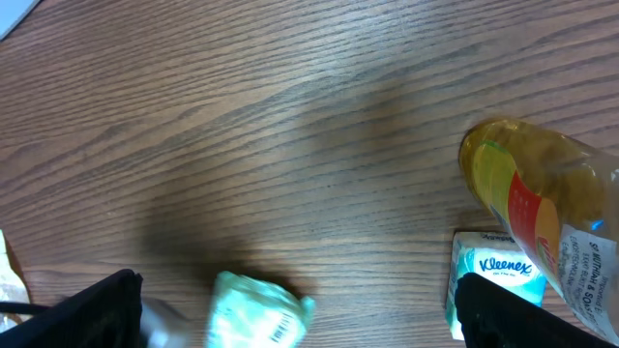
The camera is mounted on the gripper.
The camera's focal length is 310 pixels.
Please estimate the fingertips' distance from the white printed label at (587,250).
83 mm.

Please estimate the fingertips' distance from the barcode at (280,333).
162 mm.

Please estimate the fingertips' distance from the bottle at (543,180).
98 mm.

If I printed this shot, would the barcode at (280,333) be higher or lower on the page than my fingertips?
Lower.

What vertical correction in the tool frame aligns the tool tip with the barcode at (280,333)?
134 mm down.

